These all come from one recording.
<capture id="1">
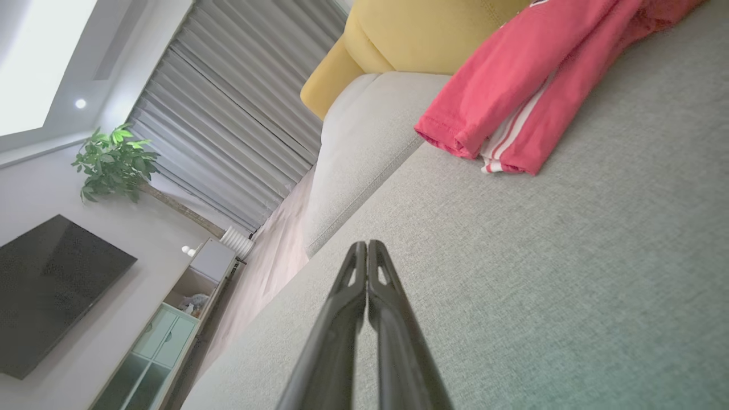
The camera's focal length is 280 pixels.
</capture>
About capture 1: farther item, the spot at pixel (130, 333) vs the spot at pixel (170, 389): the spot at pixel (130, 333)
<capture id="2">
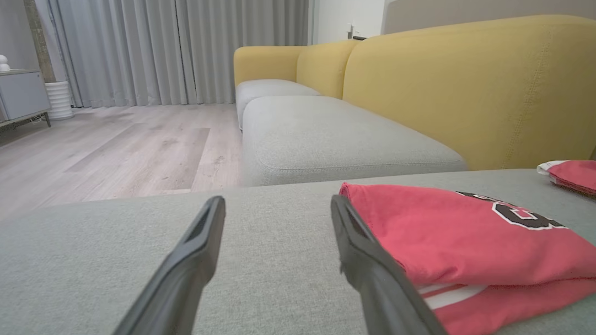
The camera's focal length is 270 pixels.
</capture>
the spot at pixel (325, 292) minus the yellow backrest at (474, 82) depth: -551 mm
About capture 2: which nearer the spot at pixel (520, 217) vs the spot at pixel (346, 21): the spot at pixel (520, 217)
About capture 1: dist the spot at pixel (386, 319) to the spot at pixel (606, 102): 231 mm
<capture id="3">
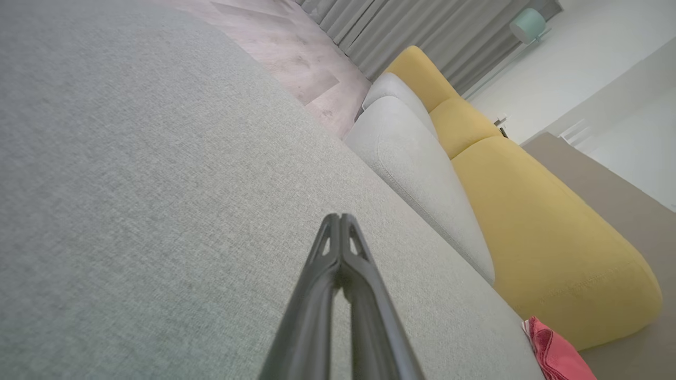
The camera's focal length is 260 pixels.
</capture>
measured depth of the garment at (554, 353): 426 mm
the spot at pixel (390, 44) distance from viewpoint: 3135 mm
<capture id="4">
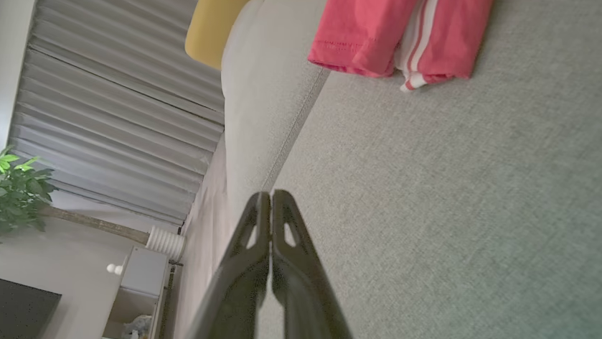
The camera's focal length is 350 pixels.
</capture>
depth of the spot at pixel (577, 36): 151 mm
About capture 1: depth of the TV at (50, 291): 1840 mm
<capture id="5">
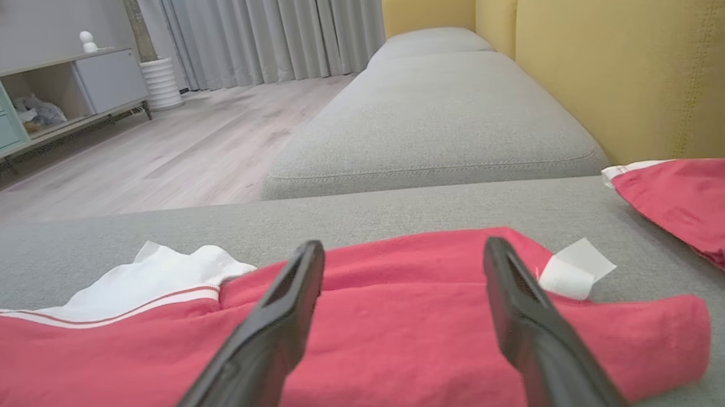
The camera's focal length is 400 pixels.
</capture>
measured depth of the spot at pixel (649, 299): 215 mm
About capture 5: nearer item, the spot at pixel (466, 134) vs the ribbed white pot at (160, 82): the spot at pixel (466, 134)
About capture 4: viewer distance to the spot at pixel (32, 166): 2992 mm
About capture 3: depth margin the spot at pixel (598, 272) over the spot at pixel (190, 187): 472 mm
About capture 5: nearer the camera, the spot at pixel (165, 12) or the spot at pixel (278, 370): the spot at pixel (278, 370)
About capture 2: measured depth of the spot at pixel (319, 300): 209 mm
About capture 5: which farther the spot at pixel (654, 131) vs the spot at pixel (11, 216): the spot at pixel (11, 216)
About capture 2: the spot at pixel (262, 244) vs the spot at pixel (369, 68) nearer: the spot at pixel (262, 244)
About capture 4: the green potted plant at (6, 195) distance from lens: 2755 mm
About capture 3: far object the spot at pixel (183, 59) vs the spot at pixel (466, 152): the spot at pixel (466, 152)
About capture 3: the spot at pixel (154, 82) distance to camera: 202 mm
